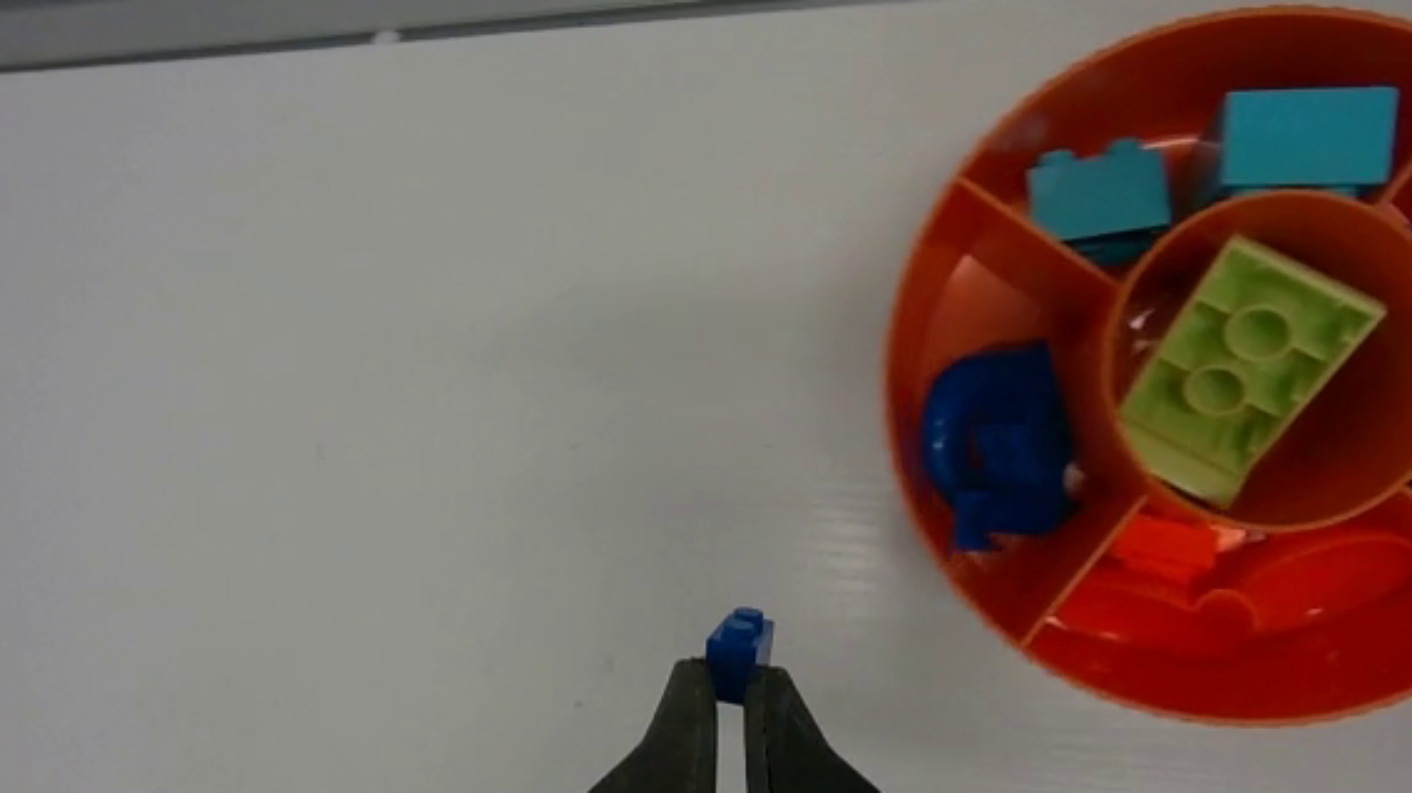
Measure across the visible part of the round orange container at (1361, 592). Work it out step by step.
Physical size ~ 14.8 cm
Opposite edges: (1206, 18), (1206, 719)
Size in pixels = 719 - 18 = 701 px
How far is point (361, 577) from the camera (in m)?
0.355
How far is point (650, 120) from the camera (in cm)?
32.0
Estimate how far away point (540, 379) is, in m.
0.334
